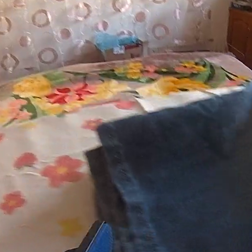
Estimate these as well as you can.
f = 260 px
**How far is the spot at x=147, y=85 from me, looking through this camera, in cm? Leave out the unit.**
116.2

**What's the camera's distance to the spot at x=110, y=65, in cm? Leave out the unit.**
139.6

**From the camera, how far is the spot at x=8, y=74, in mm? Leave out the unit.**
1963

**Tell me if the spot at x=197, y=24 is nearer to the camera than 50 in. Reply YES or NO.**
NO

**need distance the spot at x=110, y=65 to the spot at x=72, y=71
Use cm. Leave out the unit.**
21.0

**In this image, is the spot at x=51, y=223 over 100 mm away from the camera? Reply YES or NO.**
YES

